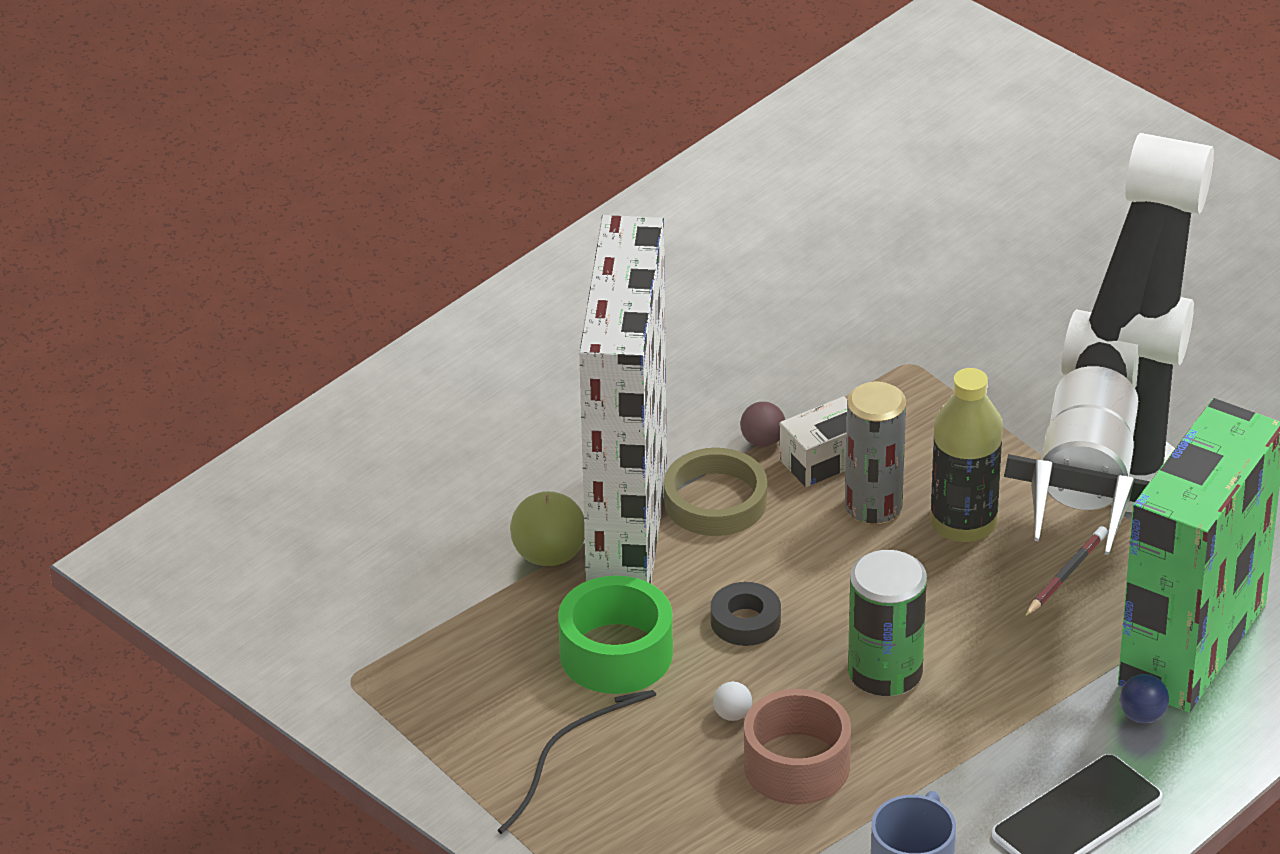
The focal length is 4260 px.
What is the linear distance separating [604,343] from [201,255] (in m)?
1.66

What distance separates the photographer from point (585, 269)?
419.0 cm

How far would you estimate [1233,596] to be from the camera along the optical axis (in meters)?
3.71

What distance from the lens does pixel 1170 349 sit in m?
3.78

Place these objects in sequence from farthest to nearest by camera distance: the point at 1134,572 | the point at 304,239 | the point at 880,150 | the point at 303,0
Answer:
the point at 303,0 → the point at 304,239 → the point at 880,150 → the point at 1134,572

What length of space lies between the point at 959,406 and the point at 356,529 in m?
0.57

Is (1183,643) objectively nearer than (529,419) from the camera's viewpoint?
Yes

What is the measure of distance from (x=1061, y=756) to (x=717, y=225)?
0.79 m

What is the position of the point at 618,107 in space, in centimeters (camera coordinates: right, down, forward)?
(-2.7, -40.7, 543.2)

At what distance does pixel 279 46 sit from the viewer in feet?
18.18

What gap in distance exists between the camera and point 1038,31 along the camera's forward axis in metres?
5.54

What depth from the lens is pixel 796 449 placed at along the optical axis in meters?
3.93

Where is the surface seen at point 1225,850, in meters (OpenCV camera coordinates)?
(0.611, 0.442, 4.452)

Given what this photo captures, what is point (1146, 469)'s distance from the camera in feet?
12.78

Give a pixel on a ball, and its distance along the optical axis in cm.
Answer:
(761, 424), 395.8 cm

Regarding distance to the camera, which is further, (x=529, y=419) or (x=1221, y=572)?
(x=529, y=419)

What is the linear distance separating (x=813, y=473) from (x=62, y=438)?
1.32 metres

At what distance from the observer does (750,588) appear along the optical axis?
3.82m
